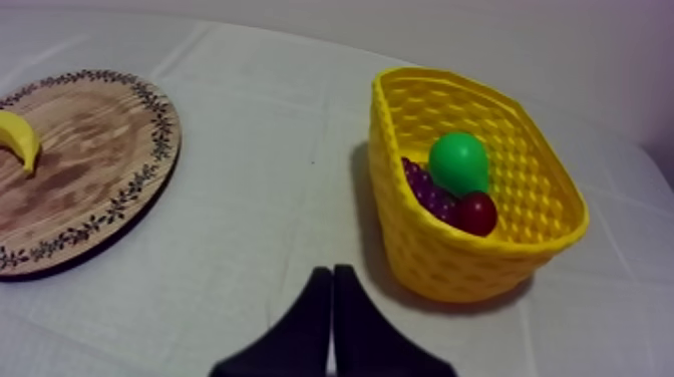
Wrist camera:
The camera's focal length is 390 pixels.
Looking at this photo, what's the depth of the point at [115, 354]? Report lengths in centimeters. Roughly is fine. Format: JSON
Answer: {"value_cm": 22}
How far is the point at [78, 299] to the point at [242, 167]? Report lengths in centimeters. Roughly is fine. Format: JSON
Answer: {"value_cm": 20}
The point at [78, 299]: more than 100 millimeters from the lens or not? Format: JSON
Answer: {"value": true}
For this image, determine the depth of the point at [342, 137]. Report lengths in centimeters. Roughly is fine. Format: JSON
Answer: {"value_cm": 43}
